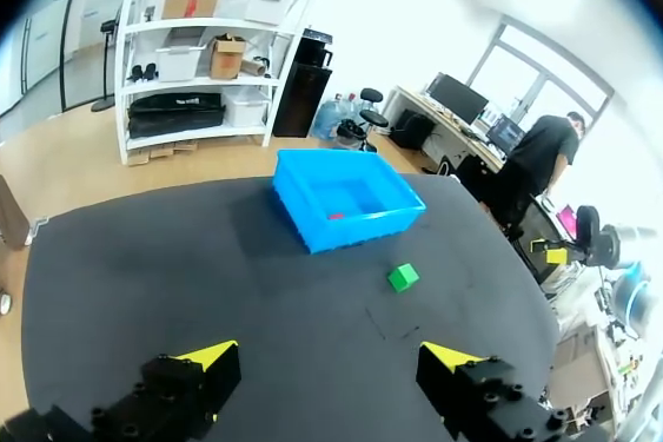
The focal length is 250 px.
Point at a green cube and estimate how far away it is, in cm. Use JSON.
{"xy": [402, 276], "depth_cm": 35.7}
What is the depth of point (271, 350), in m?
0.254
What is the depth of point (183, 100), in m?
1.239
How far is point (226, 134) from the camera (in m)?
1.523
